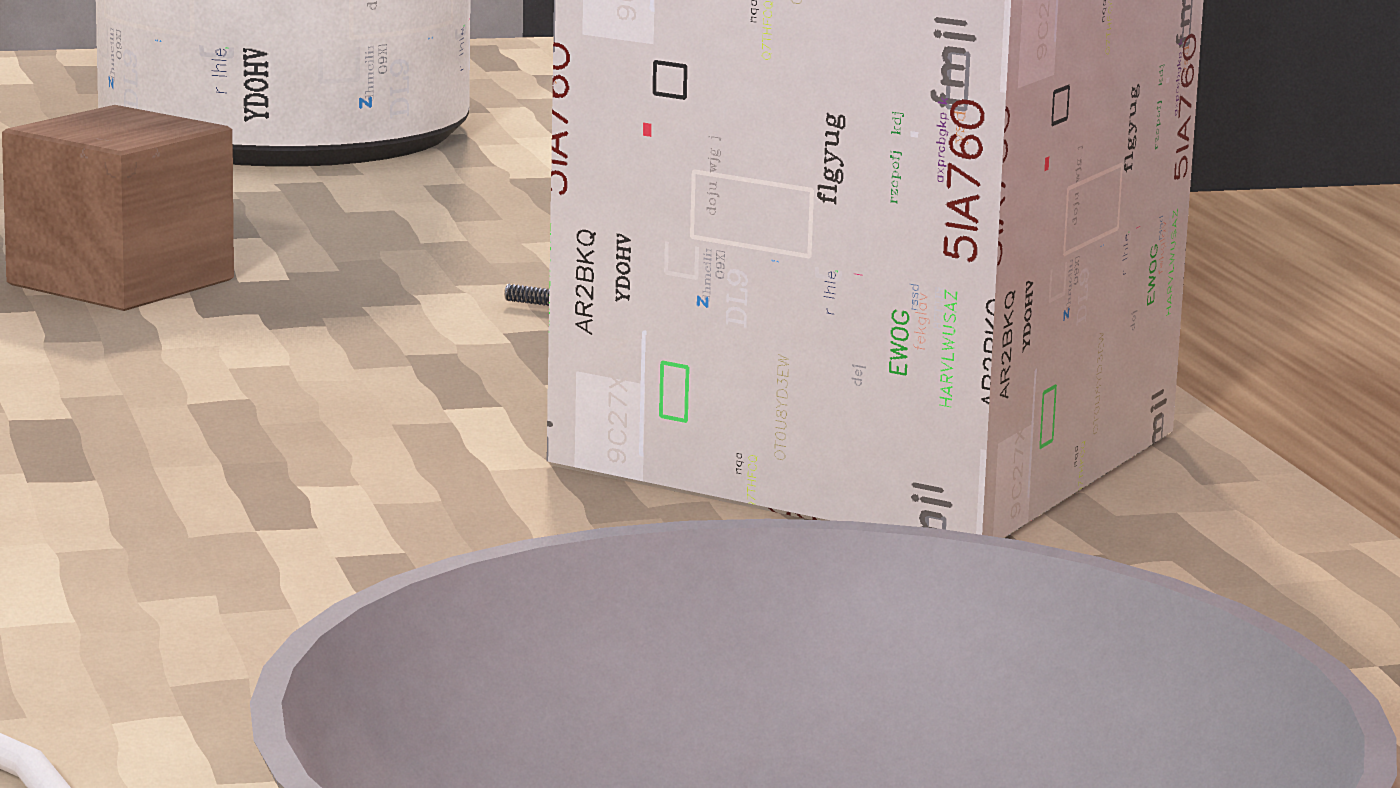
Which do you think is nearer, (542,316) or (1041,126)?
(1041,126)

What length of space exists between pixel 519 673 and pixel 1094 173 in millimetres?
137

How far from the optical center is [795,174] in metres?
0.46

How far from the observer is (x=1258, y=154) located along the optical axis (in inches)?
96.00

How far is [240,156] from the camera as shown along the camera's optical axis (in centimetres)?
65.9

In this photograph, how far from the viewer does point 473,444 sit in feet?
1.63

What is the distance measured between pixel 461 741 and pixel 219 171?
0.23m

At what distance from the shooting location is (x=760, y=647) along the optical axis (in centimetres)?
37.8

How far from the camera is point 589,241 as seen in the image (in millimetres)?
474

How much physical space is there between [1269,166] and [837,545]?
2.11 m

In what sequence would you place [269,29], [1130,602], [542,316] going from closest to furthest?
1. [1130,602]
2. [542,316]
3. [269,29]

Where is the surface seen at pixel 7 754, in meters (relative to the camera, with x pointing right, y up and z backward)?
(-0.075, -0.039, -0.374)

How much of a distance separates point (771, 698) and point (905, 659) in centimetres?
1.5

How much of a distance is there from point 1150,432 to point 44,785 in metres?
0.20

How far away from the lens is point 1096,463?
19.07 inches

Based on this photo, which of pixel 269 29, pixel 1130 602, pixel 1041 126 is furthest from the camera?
pixel 269 29

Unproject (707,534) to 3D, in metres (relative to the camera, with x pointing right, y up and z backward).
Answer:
(0.001, -0.016, -0.380)

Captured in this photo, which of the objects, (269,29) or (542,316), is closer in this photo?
(542,316)

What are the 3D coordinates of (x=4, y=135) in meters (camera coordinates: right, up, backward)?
(-0.114, 0.043, -0.565)

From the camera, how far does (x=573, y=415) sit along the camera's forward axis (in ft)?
1.58

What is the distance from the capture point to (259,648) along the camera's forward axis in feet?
1.36

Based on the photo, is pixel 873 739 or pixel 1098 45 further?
pixel 1098 45
